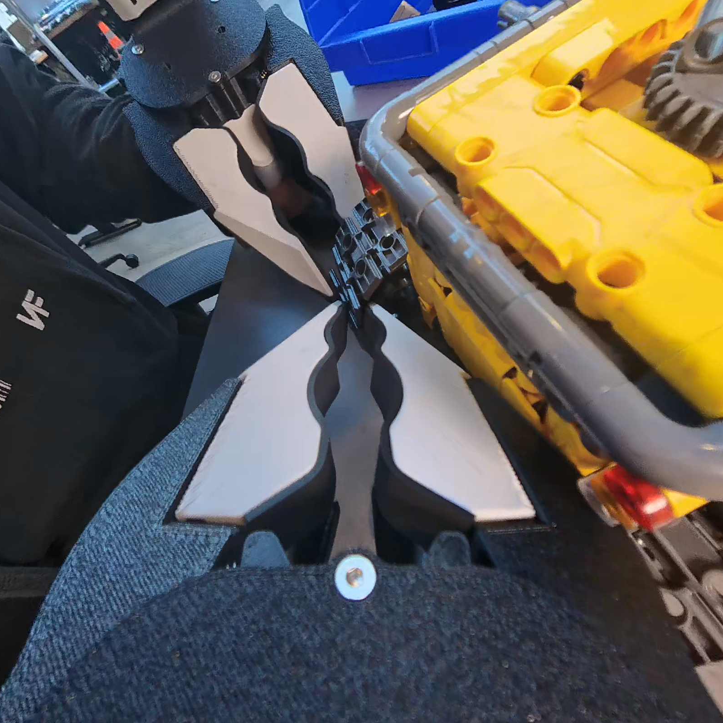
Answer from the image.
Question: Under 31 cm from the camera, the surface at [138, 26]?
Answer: Yes

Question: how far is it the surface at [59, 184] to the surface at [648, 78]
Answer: 40.7 cm

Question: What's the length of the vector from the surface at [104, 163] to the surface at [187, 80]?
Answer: 19.4 cm

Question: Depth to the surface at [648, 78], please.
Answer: 7.1 cm

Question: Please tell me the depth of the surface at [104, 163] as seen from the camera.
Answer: 29.1 cm

